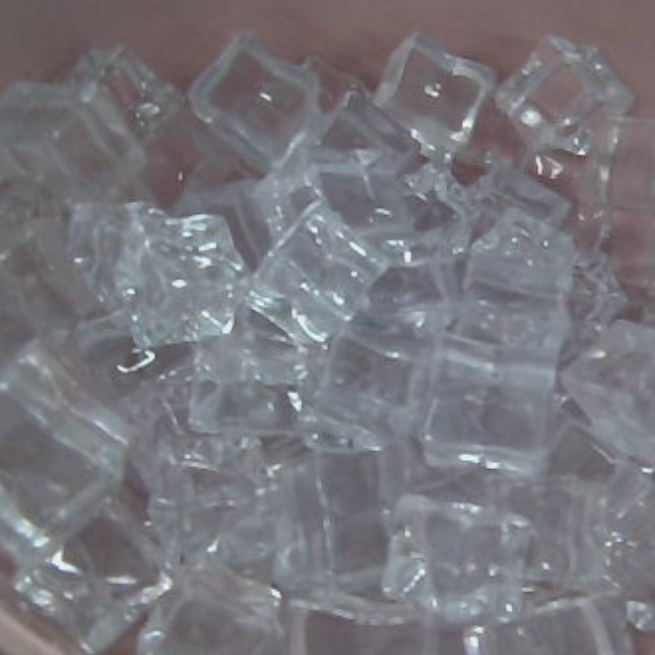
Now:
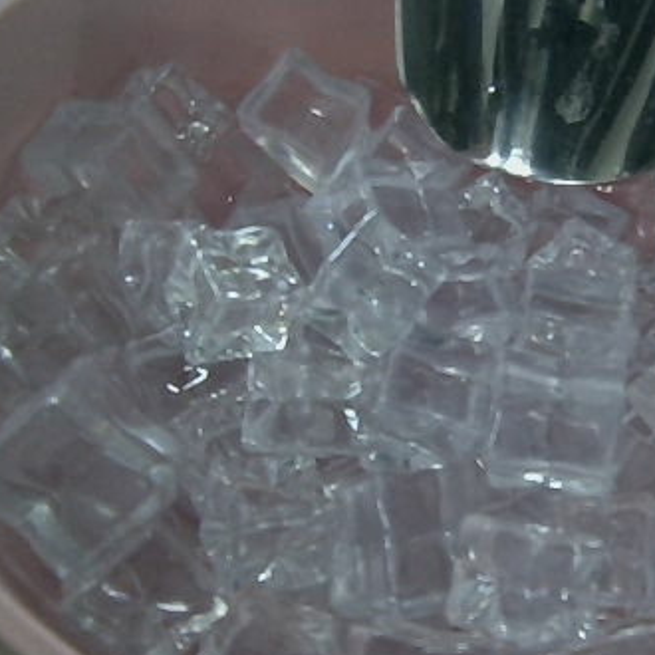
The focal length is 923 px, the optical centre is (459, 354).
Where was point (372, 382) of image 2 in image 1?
[315, 365]
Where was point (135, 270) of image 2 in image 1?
[85, 252]
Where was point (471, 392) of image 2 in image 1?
[411, 375]
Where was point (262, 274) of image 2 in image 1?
[208, 262]
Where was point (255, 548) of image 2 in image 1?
[200, 525]
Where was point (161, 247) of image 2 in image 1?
[110, 231]
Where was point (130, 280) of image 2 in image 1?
[79, 262]
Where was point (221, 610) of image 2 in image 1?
[166, 585]
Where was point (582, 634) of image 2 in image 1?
[508, 607]
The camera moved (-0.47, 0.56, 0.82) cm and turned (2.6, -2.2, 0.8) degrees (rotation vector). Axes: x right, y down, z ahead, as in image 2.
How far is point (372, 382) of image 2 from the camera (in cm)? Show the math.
In image 1: (315, 365)
Lens distortion: small
Without the rotation = (315, 365) rotated by (-2.6, 2.2, -0.8) degrees = (351, 409)
Shift in y = 409 - 382 = 27 px
Pixels from centre = 409 - 354 = 55 px
Depth = (focal length * move down - pixels from centre * move ahead) / shift = (923 * 0.56 - 55 * 0.82) / 27 = (516.88 - 45.1) / 27 = 471.78 / 27 = 17.5 cm
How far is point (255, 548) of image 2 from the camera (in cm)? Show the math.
In image 1: (200, 525)
Lens distortion: small
Without the rotation = (200, 525) rotated by (-2.6, 2.2, -0.8) degrees = (238, 570)
Shift in y = 570 - 548 = 22 px
Pixels from centre = 570 - 354 = 216 px
Depth = (focal length * move down - pixels from centre * move ahead) / shift = (923 * 0.56 - 216 * 0.82) / 22 = (516.88 - 177.12) / 22 = 339.76 / 22 = 15.4 cm
